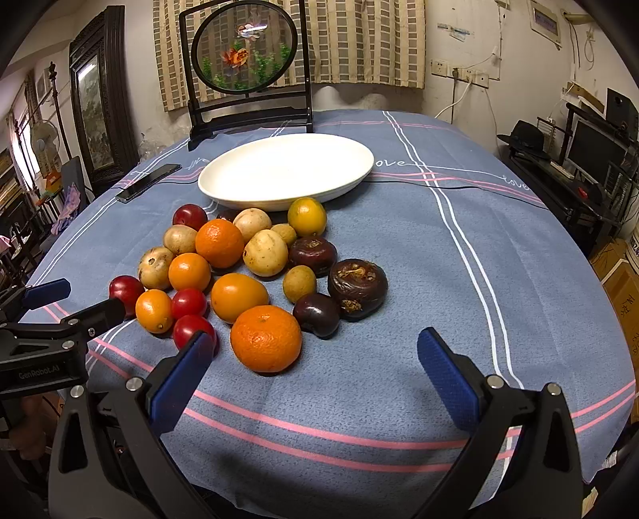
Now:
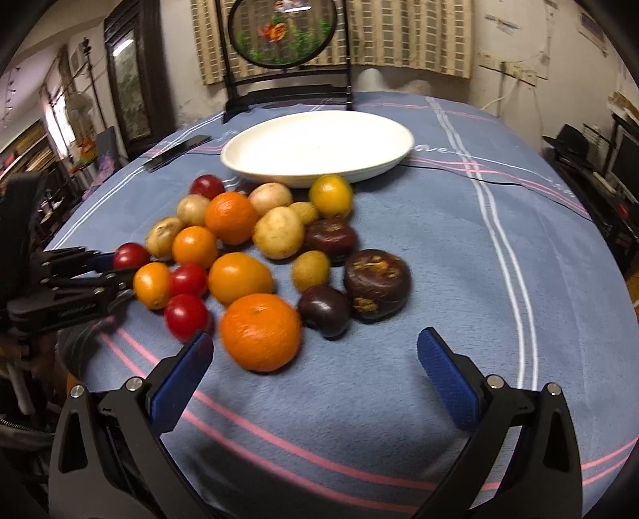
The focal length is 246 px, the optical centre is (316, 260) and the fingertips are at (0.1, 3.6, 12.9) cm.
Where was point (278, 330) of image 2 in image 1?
[284, 332]
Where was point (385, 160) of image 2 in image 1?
[351, 179]
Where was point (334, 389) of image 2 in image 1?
[338, 377]
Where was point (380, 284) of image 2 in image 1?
[361, 286]
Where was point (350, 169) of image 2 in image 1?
[322, 191]
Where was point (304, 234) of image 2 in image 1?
[287, 252]
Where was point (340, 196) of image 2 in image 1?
[316, 216]
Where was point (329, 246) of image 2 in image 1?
[313, 260]
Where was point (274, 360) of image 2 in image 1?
[283, 360]
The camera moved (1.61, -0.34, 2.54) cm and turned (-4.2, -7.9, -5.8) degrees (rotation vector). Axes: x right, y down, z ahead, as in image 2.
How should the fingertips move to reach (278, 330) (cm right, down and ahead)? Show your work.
Match in image 1: (284, 332)
Lens distortion: small
Corrected for the turn = (284, 332) rotated by (4.2, 7.9, 5.8) degrees = (312, 310)
Shift in x = 312 - 278 = 34 px
Pixels from centre = 312 - 316 = -4 px
Depth = (focal length * move right - pixels from centre * move ahead) / shift = (246 * 1.61 - (-4) * 2.54) / 34 = (396.06 - (-10.16)) / 34 = 406.22 / 34 = 11.9 cm
Right of the camera = (x - centre x) * depth / focal length = (278 - 316) * 11.9 / 246 = -1.8 cm
Down from the camera = (y - centre y) * depth / focal length = (330 - 260) * 11.9 / 246 = 3.4 cm
From the fingertips = (right, down, depth) - fingertips = (-1.8, 3.4, 11.9) - (0.1, 3.6, 12.9) = (-1.9, -0.2, -1.0) cm
Between the fingers? maybe
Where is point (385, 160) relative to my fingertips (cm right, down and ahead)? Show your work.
Match in image 1: (351, 179)
Lens distortion: too large to triangulate
Depth ~ 22.4 cm
Right of the camera ~ 6.9 cm
Down from the camera ~ -10.0 cm
From the fingertips = (right, down, depth) - fingertips = (6.9, -10.0, 22.4) - (0.1, 3.6, 12.9) = (6.8, -13.6, 9.5) cm
Between the fingers? no
